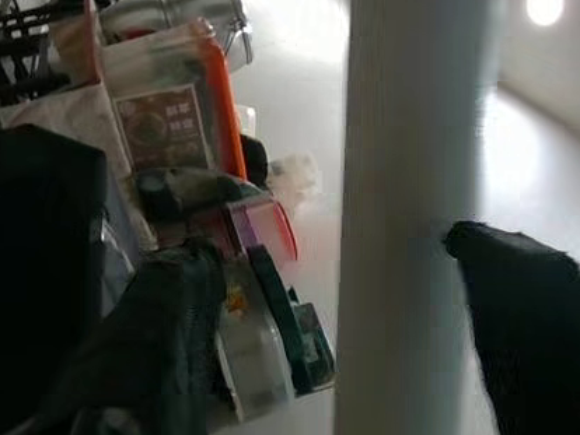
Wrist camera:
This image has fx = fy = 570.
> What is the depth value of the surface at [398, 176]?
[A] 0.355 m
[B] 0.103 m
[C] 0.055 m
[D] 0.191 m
[B] 0.103 m
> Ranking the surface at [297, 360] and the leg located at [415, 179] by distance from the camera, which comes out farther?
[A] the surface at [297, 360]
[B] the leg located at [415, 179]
[A] the surface at [297, 360]
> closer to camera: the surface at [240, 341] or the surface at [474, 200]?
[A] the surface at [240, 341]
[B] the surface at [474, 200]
[B] the surface at [474, 200]
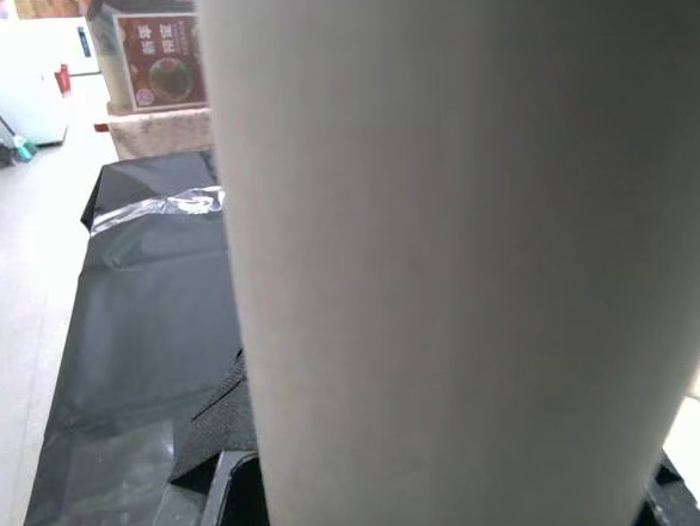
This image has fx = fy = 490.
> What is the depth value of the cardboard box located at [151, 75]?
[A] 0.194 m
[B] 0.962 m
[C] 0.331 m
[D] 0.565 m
[B] 0.962 m
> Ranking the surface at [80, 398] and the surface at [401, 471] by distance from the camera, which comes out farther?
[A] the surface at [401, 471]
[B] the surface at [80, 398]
[B] the surface at [80, 398]
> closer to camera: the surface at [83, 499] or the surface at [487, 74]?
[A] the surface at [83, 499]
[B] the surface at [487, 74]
[B] the surface at [487, 74]
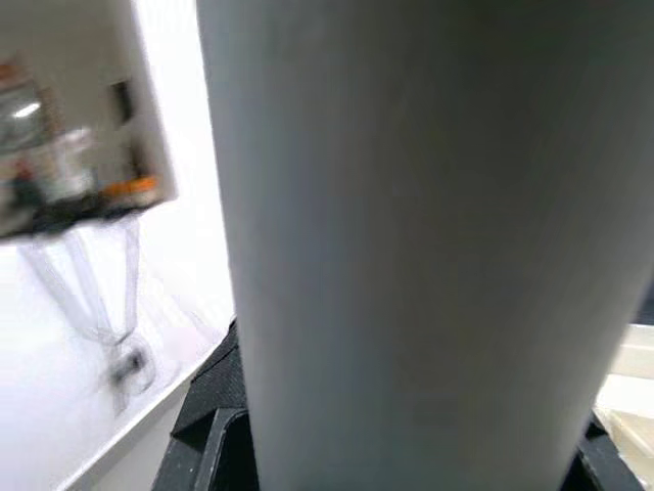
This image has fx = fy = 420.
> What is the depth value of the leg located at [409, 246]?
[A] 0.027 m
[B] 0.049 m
[B] 0.049 m
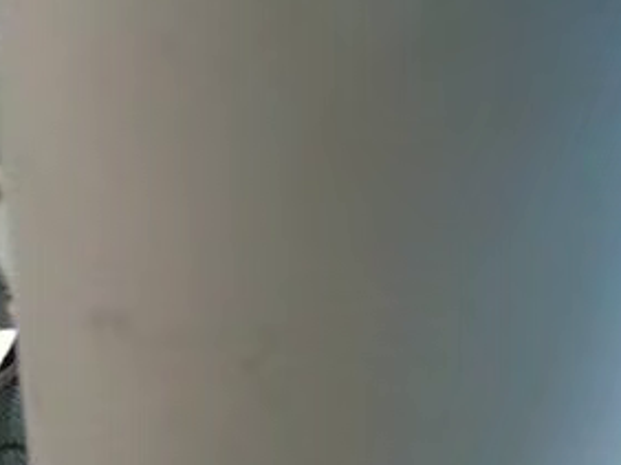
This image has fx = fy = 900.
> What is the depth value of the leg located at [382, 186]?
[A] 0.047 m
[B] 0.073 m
[A] 0.047 m
